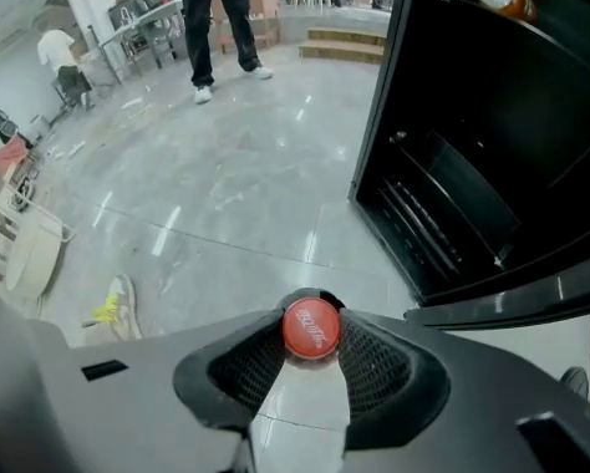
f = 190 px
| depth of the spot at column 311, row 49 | 110.8 centimetres. |
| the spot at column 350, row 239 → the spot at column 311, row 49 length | 165.0 centimetres. |
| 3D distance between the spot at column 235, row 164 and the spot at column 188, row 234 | 29.7 centimetres. |
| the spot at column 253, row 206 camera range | 56.8 centimetres. |
